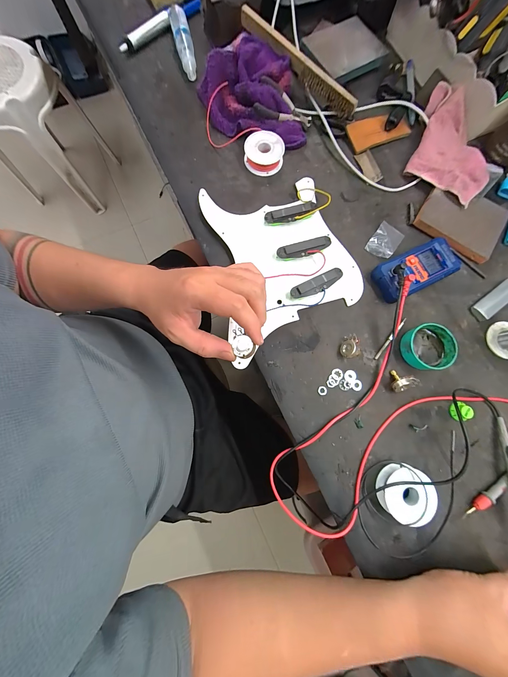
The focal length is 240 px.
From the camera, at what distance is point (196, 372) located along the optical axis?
1.605 feet

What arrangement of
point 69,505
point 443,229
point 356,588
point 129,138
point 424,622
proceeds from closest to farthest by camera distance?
point 69,505 → point 424,622 → point 356,588 → point 443,229 → point 129,138

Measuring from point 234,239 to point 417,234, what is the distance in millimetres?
285

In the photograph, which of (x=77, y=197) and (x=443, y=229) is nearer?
(x=443, y=229)

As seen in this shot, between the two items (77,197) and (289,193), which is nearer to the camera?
(289,193)

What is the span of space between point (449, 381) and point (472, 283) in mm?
157

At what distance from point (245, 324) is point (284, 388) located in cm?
13.5

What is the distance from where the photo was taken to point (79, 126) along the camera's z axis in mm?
1118

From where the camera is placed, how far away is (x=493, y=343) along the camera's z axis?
0.34m

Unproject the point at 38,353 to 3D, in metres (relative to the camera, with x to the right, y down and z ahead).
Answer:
(-0.214, 0.015, 0.235)

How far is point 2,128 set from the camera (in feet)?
2.59

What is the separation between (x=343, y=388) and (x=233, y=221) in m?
0.29

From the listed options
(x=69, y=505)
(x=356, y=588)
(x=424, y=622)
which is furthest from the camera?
(x=356, y=588)

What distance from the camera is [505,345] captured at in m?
0.34

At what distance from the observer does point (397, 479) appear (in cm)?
28.6

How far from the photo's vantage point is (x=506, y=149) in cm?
38.4

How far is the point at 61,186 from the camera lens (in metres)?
1.04

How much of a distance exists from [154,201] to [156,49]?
923 millimetres

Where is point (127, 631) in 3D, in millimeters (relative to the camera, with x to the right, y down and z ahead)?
(-111, 258, 209)

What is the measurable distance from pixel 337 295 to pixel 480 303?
0.21 metres

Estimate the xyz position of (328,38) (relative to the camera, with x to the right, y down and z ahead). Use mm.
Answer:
(128, -513, 406)

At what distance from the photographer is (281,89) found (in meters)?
0.39

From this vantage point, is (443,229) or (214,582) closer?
(214,582)
